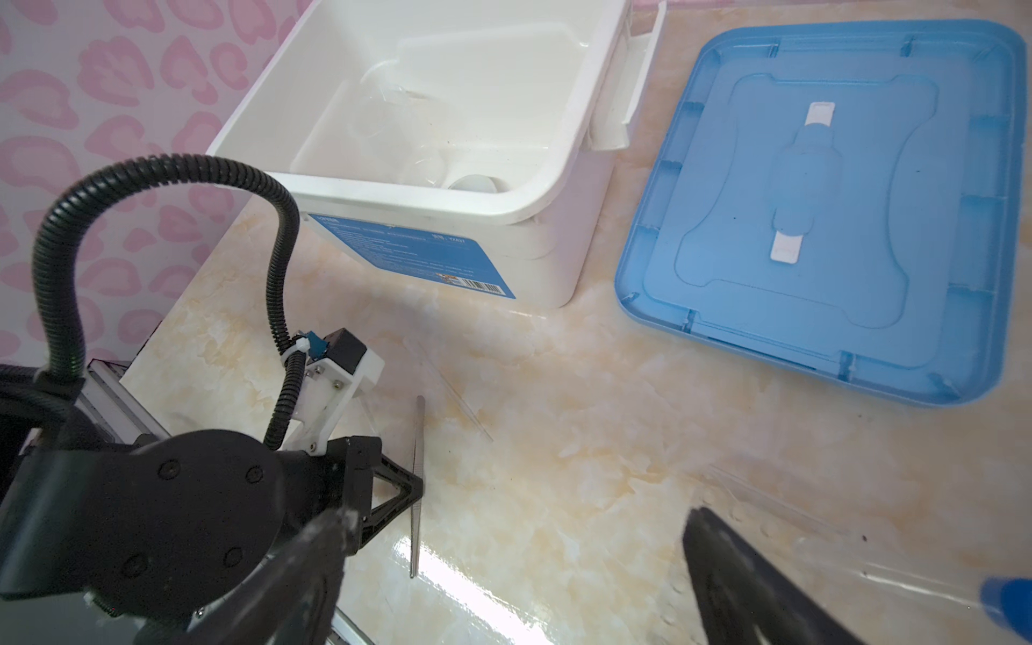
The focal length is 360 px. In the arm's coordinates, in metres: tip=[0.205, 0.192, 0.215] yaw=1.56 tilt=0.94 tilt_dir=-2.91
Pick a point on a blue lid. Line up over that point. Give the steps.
Blue lid: at (822, 240)
Where the gripper would land: (597, 512)
Gap right in the image ≈ 0.200 m
Gap up in the image ≈ 0.183 m
Image right, in the arm's axes = (cos(yaw), sin(yaw)) = (cos(1.56), sin(1.56)) = (0.011, 1.000)
Image up, in the arm's axes = (-sin(yaw), cos(yaw)) = (-1.000, 0.011)
Move = gap right × image right + gap up × image up = 0.200 × (0.011, 1.000) + 0.183 × (-1.000, 0.011) = (-0.181, 0.202) m
Target = tip + move = (0.205, 0.192) + (-0.181, 0.202) = (0.024, 0.394) m
Distance to move = √((-0.181)² + 0.202²) = 0.271 m
Lined up before moving (within 0.02 m)? 0.271 ≥ 0.02, so no
